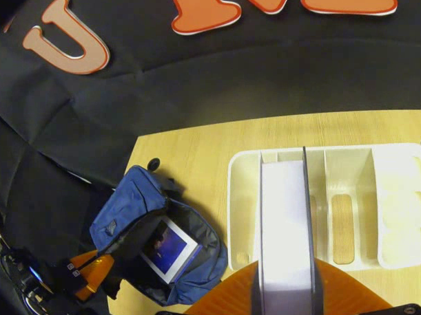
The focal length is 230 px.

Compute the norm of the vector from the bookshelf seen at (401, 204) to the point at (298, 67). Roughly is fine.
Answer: 35 centimetres.
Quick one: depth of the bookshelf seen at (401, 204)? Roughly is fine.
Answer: 24 centimetres.
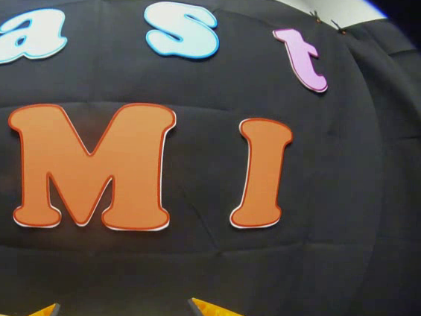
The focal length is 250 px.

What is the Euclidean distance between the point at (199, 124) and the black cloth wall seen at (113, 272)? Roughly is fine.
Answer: 44 centimetres.
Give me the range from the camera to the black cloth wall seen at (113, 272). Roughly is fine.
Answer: 46 centimetres.
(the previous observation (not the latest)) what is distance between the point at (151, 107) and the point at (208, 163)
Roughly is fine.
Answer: 25 centimetres.
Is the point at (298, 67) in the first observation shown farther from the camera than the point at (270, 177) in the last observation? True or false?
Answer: False.
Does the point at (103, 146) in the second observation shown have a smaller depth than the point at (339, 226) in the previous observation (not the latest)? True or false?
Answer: False.
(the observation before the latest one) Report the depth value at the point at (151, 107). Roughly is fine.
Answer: 62 centimetres.
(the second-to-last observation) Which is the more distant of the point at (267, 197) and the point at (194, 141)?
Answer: The point at (194, 141).
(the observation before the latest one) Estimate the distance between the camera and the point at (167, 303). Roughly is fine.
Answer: 42 centimetres.
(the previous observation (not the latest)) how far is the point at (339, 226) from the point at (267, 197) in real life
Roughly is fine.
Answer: 36 centimetres.
